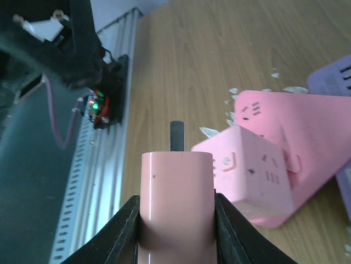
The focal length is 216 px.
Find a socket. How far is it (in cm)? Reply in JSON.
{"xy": [253, 175], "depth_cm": 14.9}
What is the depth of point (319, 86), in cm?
21.6
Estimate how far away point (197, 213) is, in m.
0.068
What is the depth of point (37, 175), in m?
0.463
